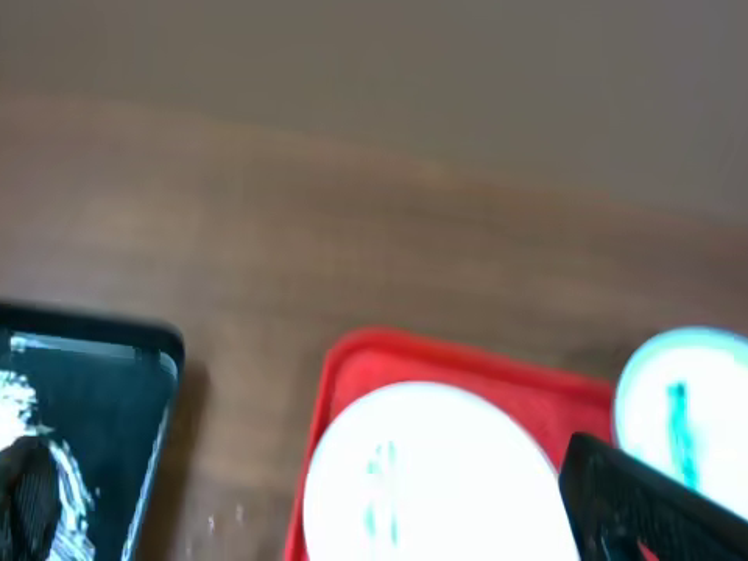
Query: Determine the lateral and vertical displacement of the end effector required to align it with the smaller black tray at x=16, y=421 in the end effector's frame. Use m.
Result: The gripper should go 0.207 metres left and 0.170 metres down.
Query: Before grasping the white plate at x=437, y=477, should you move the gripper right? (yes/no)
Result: Yes.
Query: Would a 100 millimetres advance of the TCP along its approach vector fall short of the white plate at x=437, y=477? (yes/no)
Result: Yes.
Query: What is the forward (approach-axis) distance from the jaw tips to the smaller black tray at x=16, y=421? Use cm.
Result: Approximately 20.1 centimetres.
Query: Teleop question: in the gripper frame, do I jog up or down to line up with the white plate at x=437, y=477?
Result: In gripper coordinates, pointing straight at the white plate at x=437, y=477 requires the gripper to move down.
